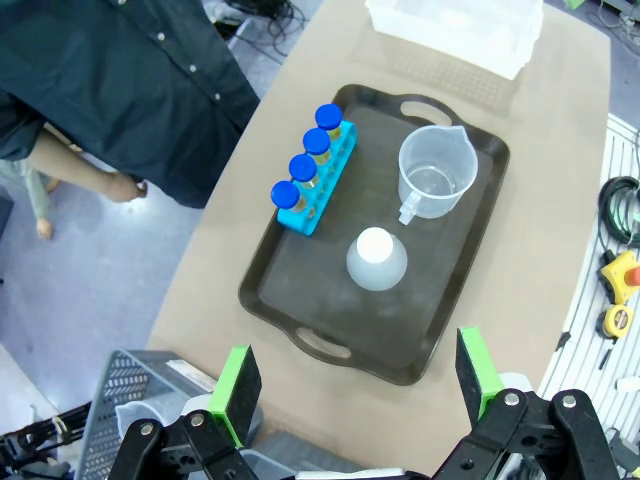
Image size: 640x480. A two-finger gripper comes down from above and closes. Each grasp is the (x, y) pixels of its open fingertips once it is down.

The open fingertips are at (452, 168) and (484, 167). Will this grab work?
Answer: Yes

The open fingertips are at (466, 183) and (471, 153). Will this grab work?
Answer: No

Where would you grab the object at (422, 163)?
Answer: [[437, 220], [442, 189]]

